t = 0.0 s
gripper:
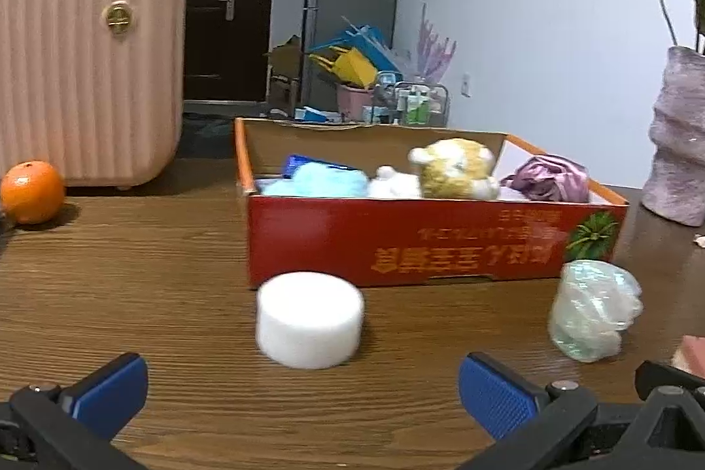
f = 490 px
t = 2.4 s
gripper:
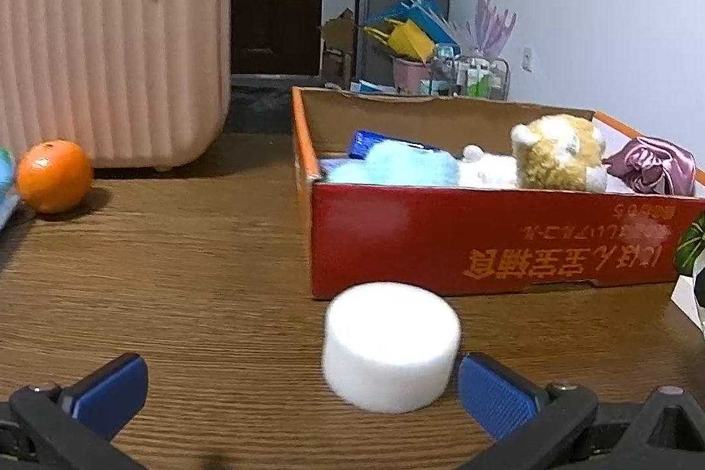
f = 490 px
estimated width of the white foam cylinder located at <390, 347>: 2.3 in
